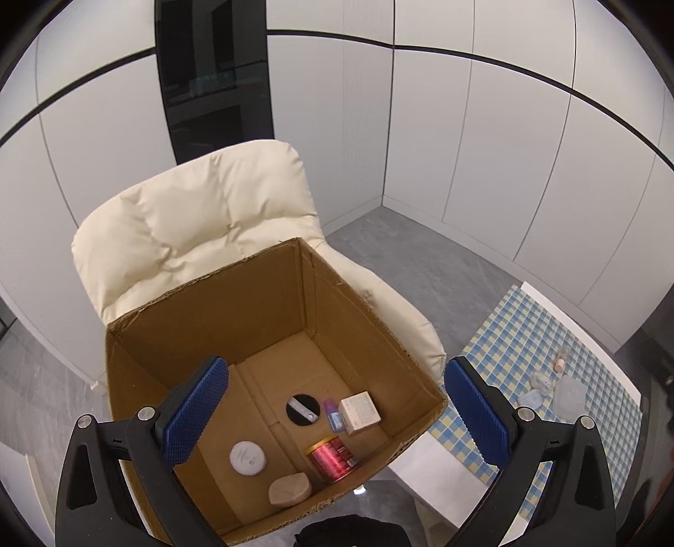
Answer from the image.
How far off is the white round lid at pixel x=247, y=458 from whoever took this picture, in centimetres? Number only. 30.5
checking depth order, the beige wedge at pixel x=290, y=488 or the purple bottle at pixel x=334, y=415 nearer the camera? beige wedge
Am I right that the cream chair at pixel x=202, y=223 is closer to the camera than the small white box at pixel x=359, y=412, or not? No
From this vantage point, how far off is the black disc at pixel x=302, y=410, in centimetres? Number only. 36.7
depth of the red can at pixel x=333, y=457
[centimetres] Number only. 28.8
At what distance from the camera does the open cardboard box at pixel x=371, y=333 appear, in centimetres? Number only. 28.5
Point x=533, y=329 is how far from the camera, in centimetres? Number only. 43.1
